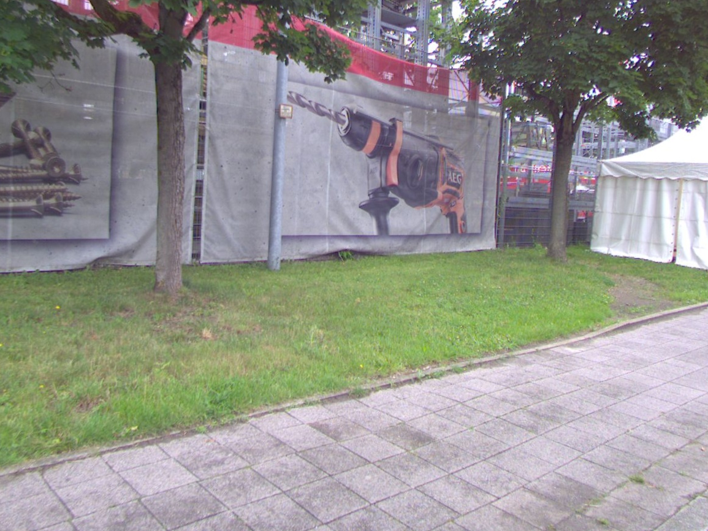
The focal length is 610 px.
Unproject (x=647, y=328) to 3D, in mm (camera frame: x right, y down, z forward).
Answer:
(3405, 688, 7406)

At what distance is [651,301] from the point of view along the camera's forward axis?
912 cm

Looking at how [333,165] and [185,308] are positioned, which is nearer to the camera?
[185,308]

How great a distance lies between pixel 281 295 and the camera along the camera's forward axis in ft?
24.2

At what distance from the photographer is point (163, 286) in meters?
6.57

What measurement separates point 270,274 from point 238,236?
1.17 meters

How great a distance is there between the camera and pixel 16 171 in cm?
734

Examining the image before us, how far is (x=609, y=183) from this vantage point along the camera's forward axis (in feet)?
51.2

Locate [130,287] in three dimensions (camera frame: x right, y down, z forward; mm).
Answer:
(-2613, 254, 6981)

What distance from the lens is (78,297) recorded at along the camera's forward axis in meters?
6.19

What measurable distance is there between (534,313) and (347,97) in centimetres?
548

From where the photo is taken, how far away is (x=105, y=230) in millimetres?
8216

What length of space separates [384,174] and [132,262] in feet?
17.4

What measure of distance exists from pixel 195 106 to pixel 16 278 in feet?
11.4

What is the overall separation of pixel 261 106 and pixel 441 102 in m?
4.50

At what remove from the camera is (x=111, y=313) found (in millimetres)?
5829

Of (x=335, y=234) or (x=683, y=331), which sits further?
(x=335, y=234)

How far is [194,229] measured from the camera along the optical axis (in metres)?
10.4

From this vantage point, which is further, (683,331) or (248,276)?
(248,276)

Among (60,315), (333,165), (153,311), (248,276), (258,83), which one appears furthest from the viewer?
(333,165)

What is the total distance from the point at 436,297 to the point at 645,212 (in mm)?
9252

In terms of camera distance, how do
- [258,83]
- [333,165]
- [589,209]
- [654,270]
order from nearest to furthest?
1. [258,83]
2. [333,165]
3. [654,270]
4. [589,209]

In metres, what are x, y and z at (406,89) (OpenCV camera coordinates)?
(1.03, -3.39, 12.02)
